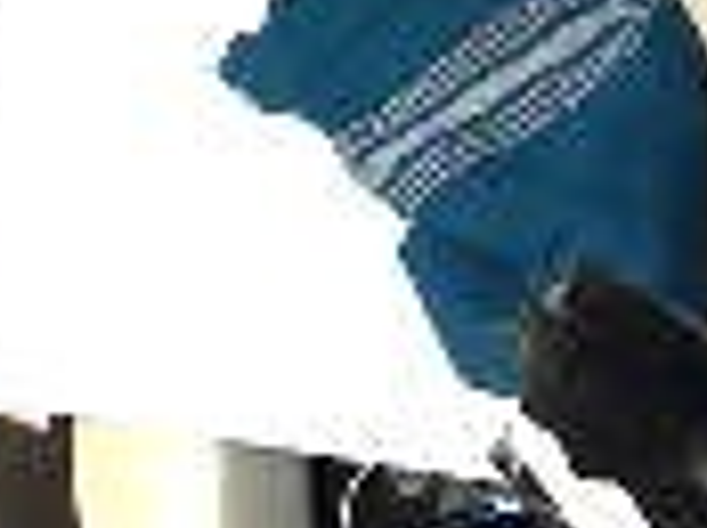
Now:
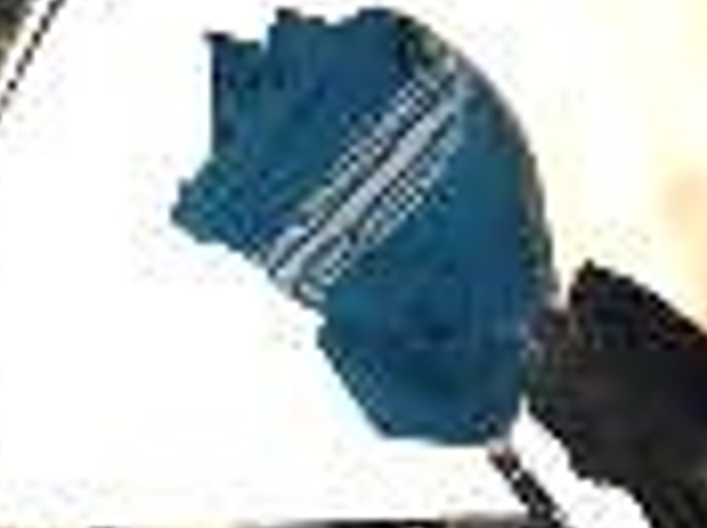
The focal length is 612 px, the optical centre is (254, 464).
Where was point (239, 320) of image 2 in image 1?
[302, 213]
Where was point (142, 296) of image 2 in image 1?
[157, 161]
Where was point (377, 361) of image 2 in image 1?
[472, 290]
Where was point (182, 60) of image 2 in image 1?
out of view
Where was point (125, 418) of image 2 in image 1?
[118, 299]
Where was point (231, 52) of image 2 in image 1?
out of view
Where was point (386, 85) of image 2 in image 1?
out of view
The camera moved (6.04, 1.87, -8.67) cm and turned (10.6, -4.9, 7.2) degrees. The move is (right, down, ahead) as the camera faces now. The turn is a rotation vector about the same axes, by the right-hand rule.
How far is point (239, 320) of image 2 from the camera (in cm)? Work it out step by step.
In image 1: (302, 213)
Lens distortion: too large to triangulate
Estimated depth: about 60.2 cm
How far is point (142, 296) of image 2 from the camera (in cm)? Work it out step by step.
In image 1: (157, 161)
Lens distortion: too large to triangulate
Estimated depth: about 76.0 cm
